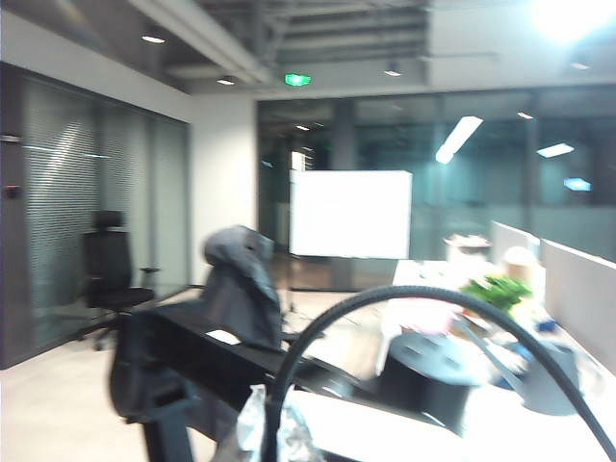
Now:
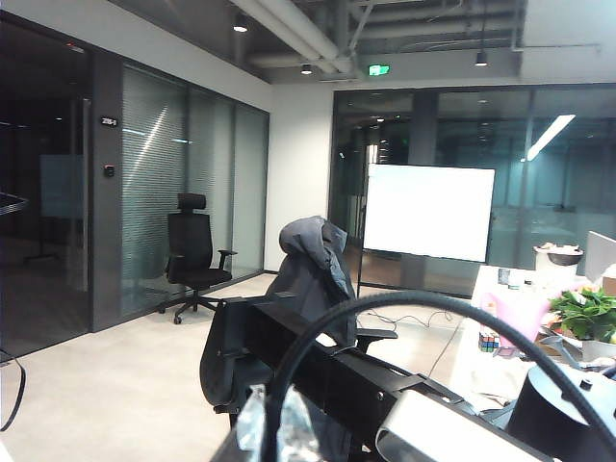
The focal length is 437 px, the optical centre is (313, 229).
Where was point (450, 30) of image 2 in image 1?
[362, 40]
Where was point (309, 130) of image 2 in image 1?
[231, 140]
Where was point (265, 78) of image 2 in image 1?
[183, 89]
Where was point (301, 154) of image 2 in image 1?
[226, 165]
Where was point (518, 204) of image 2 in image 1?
[434, 202]
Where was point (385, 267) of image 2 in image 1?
[316, 271]
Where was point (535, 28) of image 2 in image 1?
[440, 39]
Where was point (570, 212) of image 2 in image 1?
[481, 207]
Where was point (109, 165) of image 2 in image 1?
[12, 185]
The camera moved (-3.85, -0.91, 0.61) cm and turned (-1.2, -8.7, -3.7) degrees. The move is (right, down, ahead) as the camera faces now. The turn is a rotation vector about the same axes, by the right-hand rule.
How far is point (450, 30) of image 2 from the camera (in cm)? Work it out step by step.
Match in image 1: (362, 40)
Lens distortion: small
Without the rotation = (362, 40) rotated by (1.2, 8.7, 3.7) degrees = (445, 29)
Shift in x = 445 - 450 = -5 px, too small to triangulate
Depth ~ 389.6 cm
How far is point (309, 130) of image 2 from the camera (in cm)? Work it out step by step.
Match in image 1: (231, 140)
Lens distortion: small
Without the rotation = (231, 140) rotated by (1.2, 8.7, 3.7) degrees = (304, 129)
Shift in x = 304 - 309 = -5 px, too small to triangulate
Depth ~ 485.3 cm
